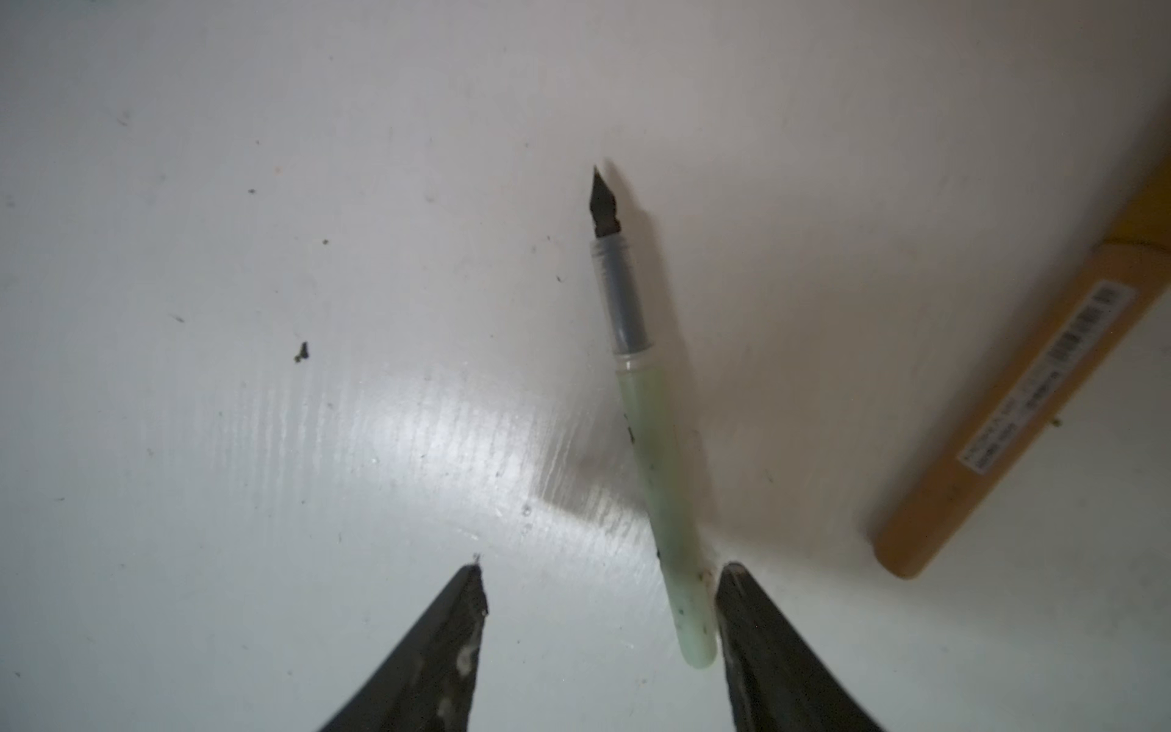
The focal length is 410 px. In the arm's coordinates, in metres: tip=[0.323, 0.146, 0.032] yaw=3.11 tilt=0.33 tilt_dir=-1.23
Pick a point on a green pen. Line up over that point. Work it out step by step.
Green pen: pixel (640, 374)
Spot straight below the gripper: (606, 528)
Error right in the image ≈ 0.010 m
Error up in the image ≈ 0.044 m
Image right, in the arm's axes = (cos(yaw), sin(yaw)) = (cos(3.11), sin(3.11)) = (-1.000, 0.032)
Image up, in the arm's axes = (-sin(yaw), cos(yaw)) = (-0.032, -1.000)
Move = error right × image right + error up × image up = 0.010 × (-1.000, 0.032) + 0.044 × (-0.032, -1.000) = (-0.011, -0.044) m
Goal = tip + move = (0.323, 0.146) + (-0.011, -0.044) = (0.312, 0.102) m
Length of the move = √((-0.011)² + (-0.044)²) = 0.045 m
Lined up to begin with (within 0.02 m)? 0.045 ≥ 0.02, so no
